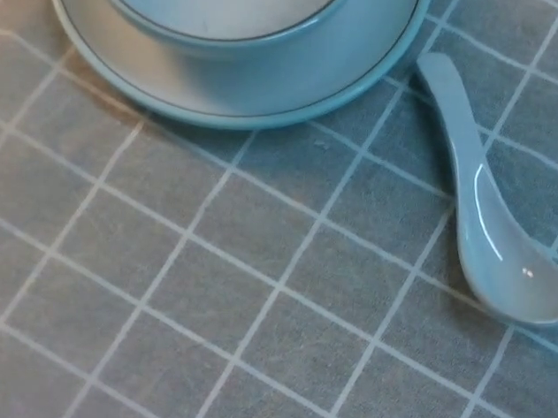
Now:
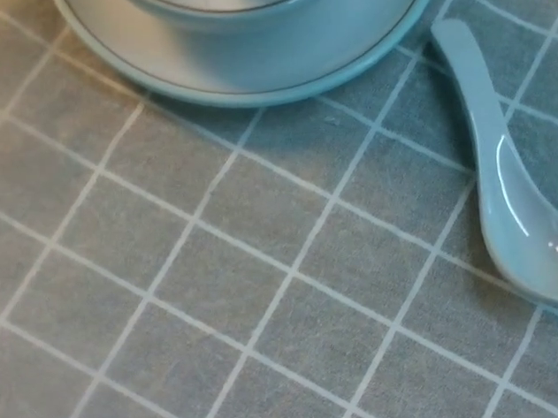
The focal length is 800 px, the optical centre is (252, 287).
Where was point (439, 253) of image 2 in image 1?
[418, 273]
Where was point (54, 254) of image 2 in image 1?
[53, 261]
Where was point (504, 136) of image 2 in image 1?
[482, 165]
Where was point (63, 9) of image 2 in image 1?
[68, 29]
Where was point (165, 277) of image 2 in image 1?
[158, 288]
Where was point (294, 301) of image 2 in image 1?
[281, 315]
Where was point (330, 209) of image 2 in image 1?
[317, 228]
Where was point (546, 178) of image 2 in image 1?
[521, 207]
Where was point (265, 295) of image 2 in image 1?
[253, 308]
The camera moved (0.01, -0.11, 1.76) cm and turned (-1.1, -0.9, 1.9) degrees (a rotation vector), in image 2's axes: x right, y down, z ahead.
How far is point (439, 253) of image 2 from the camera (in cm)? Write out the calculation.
Match in image 1: (418, 273)
Lens distortion: small
Corrected for the turn = (418, 273) rotated by (1.1, 0.9, -1.9) degrees = (430, 252)
Parallax in x = 430 − 439 = -9 px, too small to triangulate
Depth by eye ≈ 34.1 cm
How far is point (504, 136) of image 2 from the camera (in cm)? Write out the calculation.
Match in image 1: (482, 165)
Lens distortion: small
Corrected for the turn = (482, 165) rotated by (1.1, 0.9, -1.9) degrees = (492, 141)
Parallax in x = 492 − 504 = -12 px
Pixels from centre = 492 − 252 = 240 px
Depth = (focal length × move right − pixels from centre × move ahead) ÷ parallax = (800 × 0.01 − 240 × 1.76) ÷ (-12) = (8 − 422.4) ÷ (-12) = -414.4 ÷ (-12) = 34.5 cm
